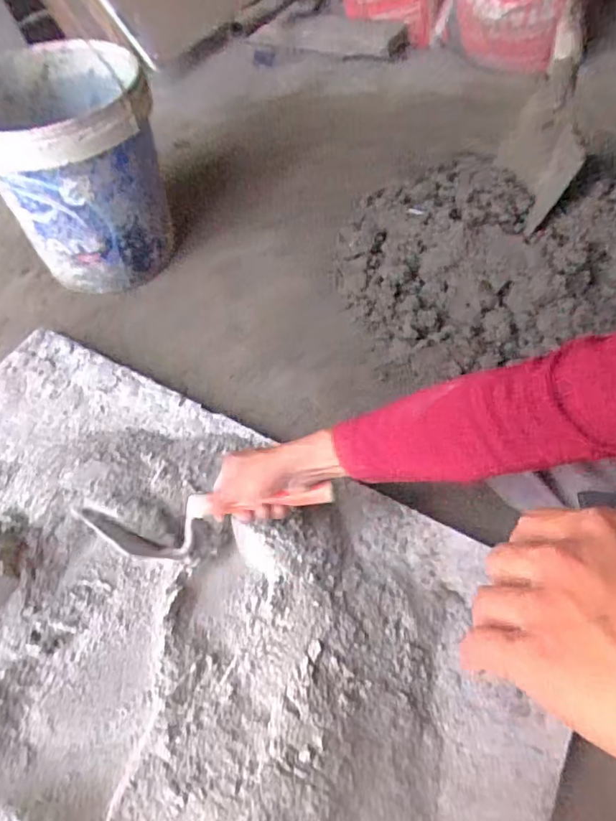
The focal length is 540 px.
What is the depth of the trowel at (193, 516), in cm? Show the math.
Edges: (86, 525), (334, 497)
Real size ≈ 28.8 cm
Size in pixels = √((334 − 86)² + (525 − 497)²) = 250 px
Depth = focal length × real size ÷ size in pixels = 540 × 28.8 ÷ 250 = 62.2 cm
